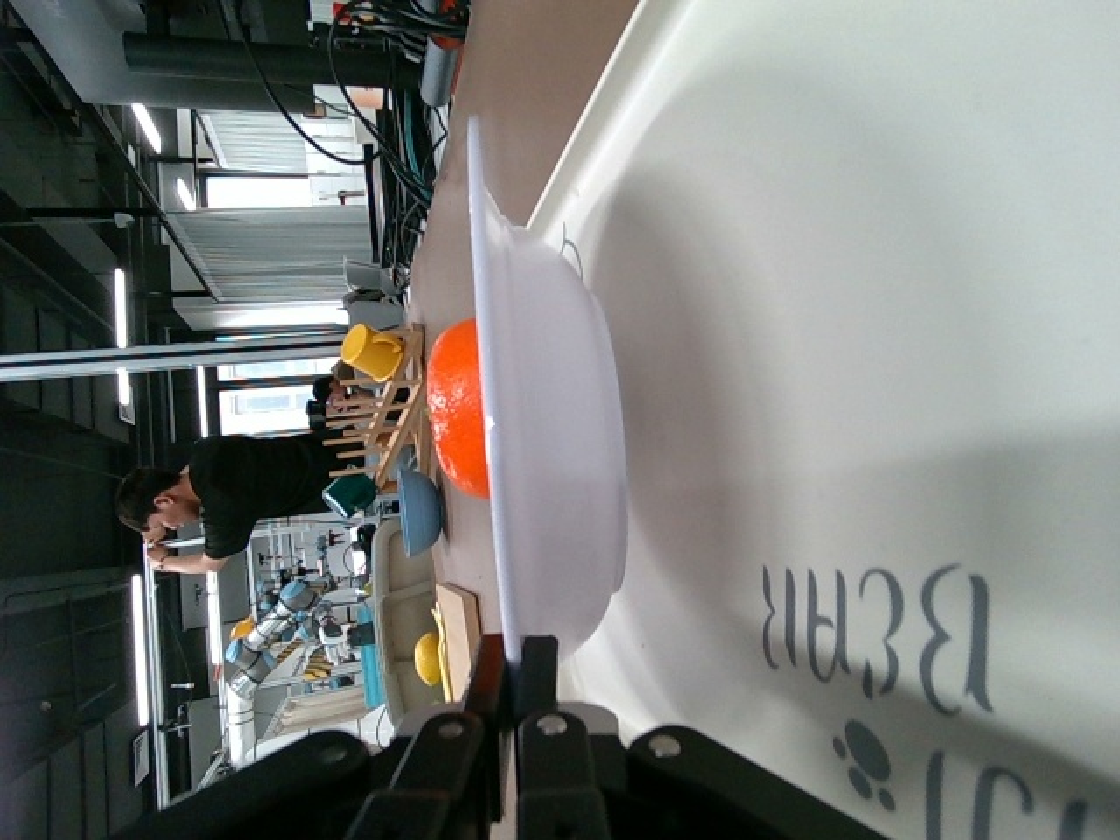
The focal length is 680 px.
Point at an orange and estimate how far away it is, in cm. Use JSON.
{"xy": [459, 412], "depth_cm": 24.6}
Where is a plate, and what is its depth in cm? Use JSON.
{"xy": [552, 440], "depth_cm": 18.0}
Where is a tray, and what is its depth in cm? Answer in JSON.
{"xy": [840, 315], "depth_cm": 15.7}
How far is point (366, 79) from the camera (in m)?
0.794
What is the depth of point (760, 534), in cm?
19.7
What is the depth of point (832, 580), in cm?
16.8
